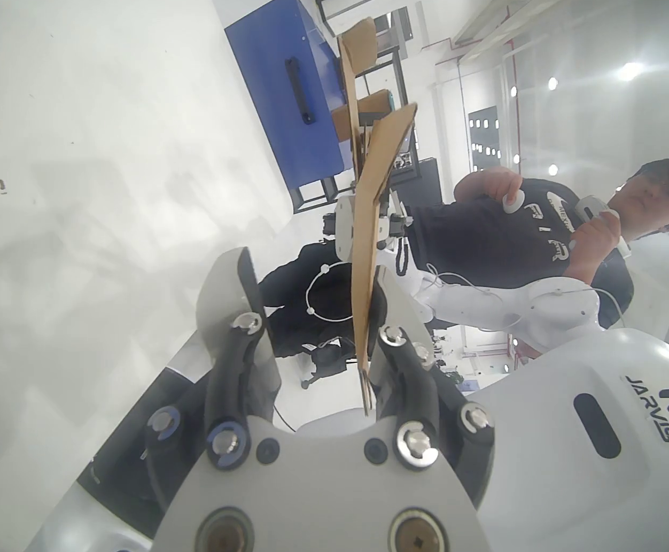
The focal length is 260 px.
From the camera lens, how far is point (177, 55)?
1.178ft

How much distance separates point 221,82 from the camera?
0.46 m

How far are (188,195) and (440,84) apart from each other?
26.492 ft

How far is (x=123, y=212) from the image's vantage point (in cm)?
25.2

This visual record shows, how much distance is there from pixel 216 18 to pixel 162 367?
65.8cm

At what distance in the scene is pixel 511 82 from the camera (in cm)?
570.6

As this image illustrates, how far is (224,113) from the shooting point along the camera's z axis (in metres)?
0.45

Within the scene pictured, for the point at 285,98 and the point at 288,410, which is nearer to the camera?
the point at 285,98

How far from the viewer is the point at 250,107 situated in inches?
21.52

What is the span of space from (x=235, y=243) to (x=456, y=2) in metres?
7.97

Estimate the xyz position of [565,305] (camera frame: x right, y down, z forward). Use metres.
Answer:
(0.393, 0.051, 0.428)

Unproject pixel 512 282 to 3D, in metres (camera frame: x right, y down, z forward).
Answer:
(0.488, 0.019, 0.702)

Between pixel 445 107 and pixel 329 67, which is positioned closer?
pixel 329 67

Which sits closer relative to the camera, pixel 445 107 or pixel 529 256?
pixel 529 256

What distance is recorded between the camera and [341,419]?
0.46m

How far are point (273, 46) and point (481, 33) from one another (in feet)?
26.71

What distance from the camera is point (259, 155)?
55.3cm
